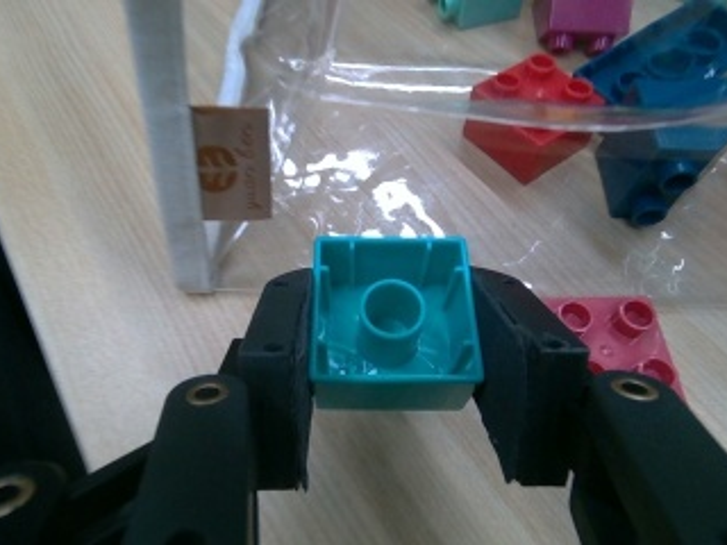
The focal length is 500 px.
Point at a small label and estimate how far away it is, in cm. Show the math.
Pixel: (232, 137)
Opposite edges: (197, 164), (268, 162)
Size in the image = sqrt((268 - 197)^2 + (164 - 162)^2) = 71 px
Physical size: about 1.7 cm
Depth = focal length * physical size / size in the image = 500 * 1.7 / 71 = 12.0 cm
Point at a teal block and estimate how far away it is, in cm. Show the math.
Pixel: (396, 353)
Opposite edges: (395, 410), (399, 239)
Size in the image = sqrt((399 - 395)^2 + (410 - 239)^2) = 171 px
Physical size: about 3.2 cm
Depth = focal length * physical size / size in the image = 500 * 3.2 / 171 = 9.4 cm
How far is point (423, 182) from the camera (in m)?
0.168
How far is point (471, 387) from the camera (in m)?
0.086
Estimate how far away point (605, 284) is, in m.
0.146
